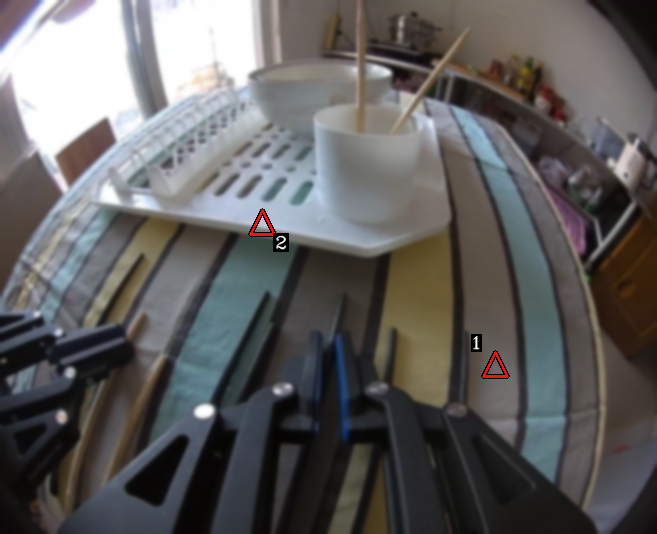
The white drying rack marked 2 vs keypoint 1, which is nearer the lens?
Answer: keypoint 1
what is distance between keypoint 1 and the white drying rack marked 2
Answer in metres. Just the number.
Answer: 0.173
